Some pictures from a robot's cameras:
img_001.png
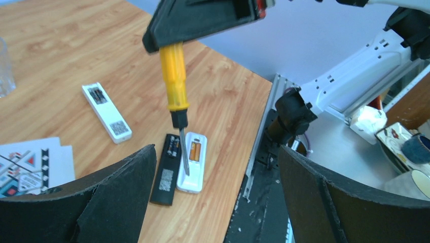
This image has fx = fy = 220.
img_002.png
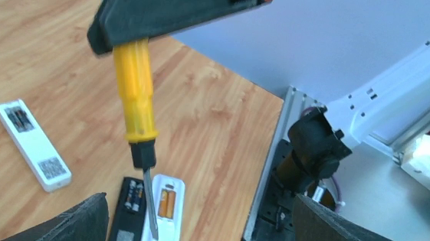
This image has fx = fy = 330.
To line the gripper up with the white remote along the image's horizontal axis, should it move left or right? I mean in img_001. left
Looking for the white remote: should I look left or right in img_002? left
